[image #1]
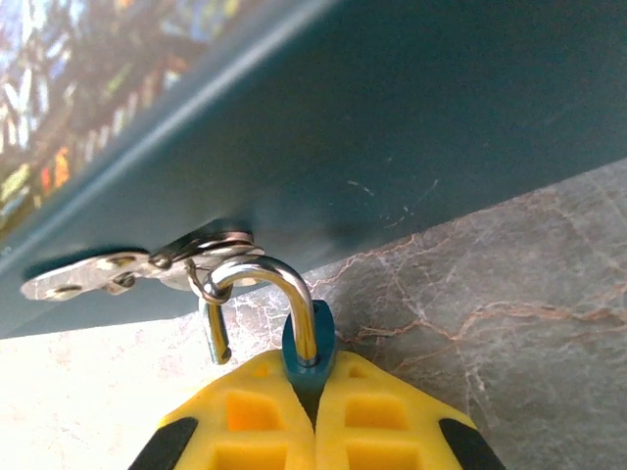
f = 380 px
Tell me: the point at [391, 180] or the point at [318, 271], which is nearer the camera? the point at [391, 180]
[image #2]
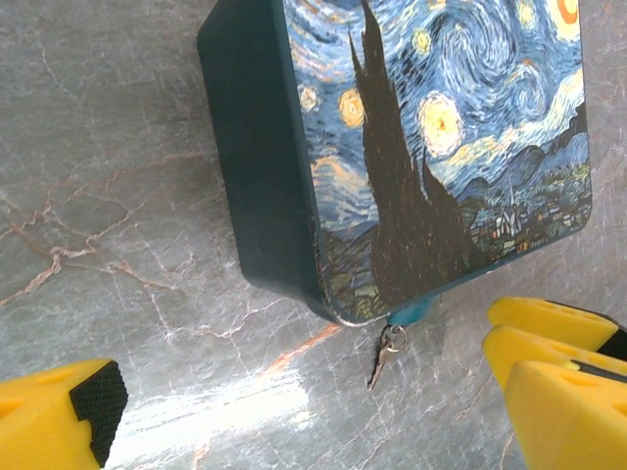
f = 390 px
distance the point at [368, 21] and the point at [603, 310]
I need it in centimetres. approximately 40.0 centimetres
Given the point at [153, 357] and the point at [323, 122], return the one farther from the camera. the point at [153, 357]
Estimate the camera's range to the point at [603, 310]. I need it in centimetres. approximately 37.6 centimetres
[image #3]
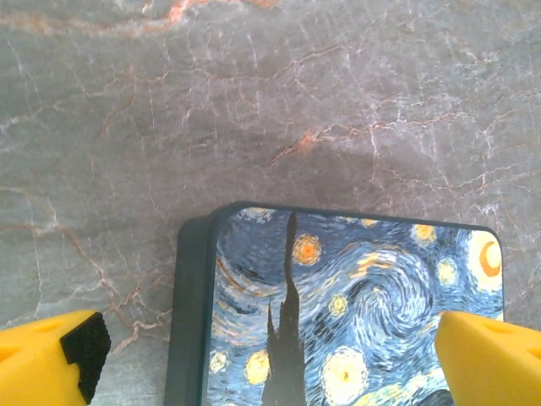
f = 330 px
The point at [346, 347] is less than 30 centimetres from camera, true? yes
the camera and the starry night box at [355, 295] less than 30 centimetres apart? yes
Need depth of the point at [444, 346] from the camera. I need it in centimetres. approximately 9.0 centimetres
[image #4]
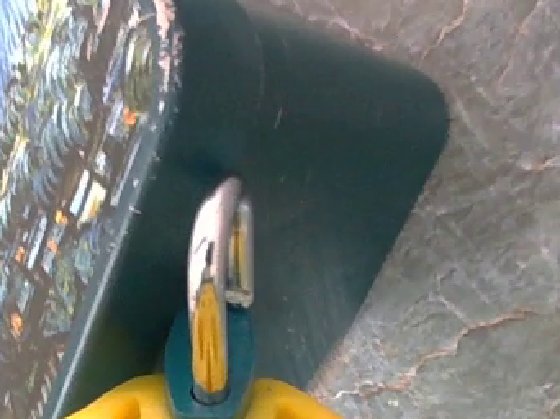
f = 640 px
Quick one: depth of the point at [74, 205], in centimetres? approximately 8.1 centimetres
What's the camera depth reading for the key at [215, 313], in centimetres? approximately 7.5 centimetres
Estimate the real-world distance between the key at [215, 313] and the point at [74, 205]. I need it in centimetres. approximately 2.4 centimetres
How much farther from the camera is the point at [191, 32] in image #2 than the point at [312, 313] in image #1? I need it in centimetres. 9.0 centimetres
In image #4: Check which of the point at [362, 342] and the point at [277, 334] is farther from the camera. the point at [362, 342]
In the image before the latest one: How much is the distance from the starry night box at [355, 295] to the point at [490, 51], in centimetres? approximately 33.4 centimetres
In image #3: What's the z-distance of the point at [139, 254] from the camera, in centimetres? approximately 17.6 centimetres
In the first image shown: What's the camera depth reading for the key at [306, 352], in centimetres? approximately 7.7 centimetres
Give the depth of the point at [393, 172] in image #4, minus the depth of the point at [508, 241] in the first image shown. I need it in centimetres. 3.7 centimetres
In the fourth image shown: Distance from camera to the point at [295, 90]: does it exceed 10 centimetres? no
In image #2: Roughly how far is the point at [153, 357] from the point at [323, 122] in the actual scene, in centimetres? approximately 11.9 centimetres
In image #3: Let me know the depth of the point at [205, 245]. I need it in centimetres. approximately 12.1 centimetres
